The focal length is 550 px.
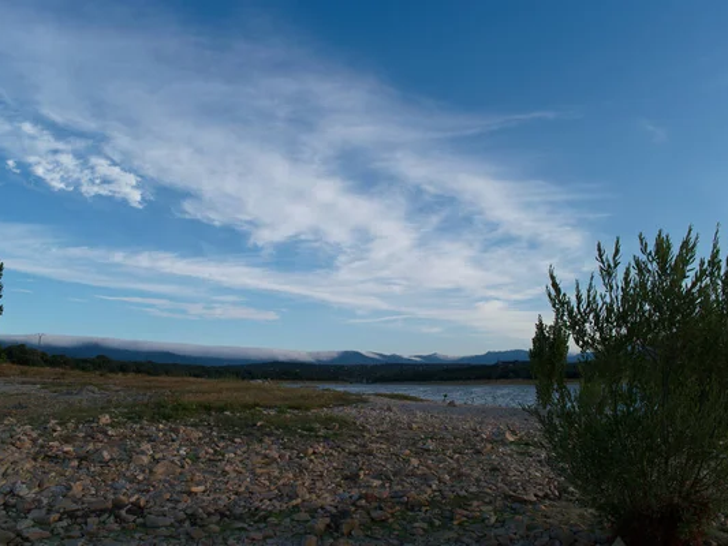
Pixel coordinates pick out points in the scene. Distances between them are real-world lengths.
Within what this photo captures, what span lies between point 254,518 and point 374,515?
5.55 ft

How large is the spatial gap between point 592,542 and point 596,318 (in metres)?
2.71

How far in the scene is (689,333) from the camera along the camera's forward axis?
607 cm

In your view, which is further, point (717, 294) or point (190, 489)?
point (190, 489)

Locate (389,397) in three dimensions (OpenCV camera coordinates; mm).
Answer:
(1740, 8400, 37074)

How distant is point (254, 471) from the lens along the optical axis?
1025 cm

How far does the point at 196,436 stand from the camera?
13022 mm

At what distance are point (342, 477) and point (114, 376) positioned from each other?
51020 mm

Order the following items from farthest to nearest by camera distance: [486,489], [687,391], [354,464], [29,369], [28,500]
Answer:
1. [29,369]
2. [354,464]
3. [486,489]
4. [28,500]
5. [687,391]

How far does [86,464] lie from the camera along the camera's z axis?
9.76 metres

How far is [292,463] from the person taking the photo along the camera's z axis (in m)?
11.1

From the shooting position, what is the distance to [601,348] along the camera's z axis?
21.3 feet

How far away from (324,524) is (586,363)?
13.0 feet

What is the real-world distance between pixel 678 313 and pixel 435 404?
1045 inches

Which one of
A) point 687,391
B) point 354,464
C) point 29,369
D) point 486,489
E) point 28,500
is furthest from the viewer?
point 29,369

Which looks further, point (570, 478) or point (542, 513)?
point (542, 513)

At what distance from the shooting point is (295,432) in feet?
47.3

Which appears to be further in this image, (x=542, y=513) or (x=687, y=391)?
(x=542, y=513)

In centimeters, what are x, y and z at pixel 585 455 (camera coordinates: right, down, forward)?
(248, 204, 620)

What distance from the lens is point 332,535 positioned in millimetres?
7134

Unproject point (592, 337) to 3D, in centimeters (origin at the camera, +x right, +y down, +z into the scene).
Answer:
(271, 77, 657)

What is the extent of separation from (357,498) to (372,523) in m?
0.99

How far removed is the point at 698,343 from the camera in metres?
6.00
